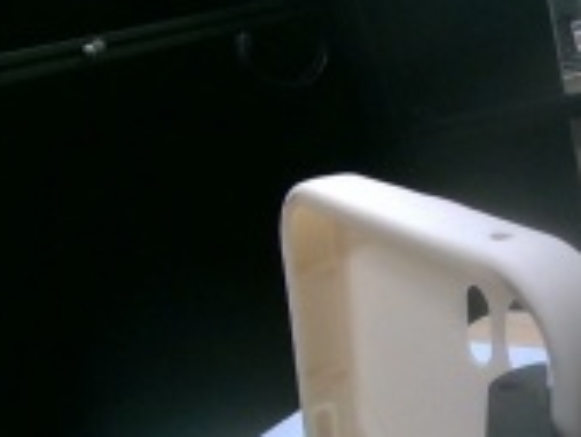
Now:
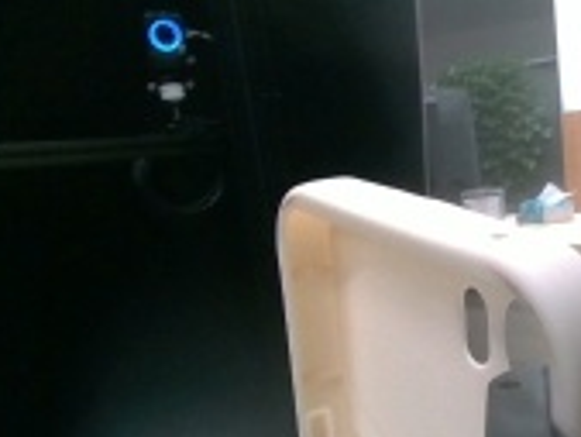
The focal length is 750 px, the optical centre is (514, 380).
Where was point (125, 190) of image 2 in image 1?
[234, 69]
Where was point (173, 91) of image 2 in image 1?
out of view
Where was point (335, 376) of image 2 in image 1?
moved
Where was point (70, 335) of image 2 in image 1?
[212, 229]
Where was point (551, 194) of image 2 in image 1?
out of view
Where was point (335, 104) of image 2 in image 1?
out of view
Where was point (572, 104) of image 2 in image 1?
out of view
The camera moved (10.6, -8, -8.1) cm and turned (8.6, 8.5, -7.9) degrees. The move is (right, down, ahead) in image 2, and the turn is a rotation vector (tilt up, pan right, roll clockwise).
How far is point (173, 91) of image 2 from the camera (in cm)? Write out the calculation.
Same point in image 1: out of view, so can't triangulate
Estimated depth ≈ 146.5 cm
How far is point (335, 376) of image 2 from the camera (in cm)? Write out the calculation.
Same point in image 1: it moved, so can't triangulate
Estimated depth ≈ 21.8 cm
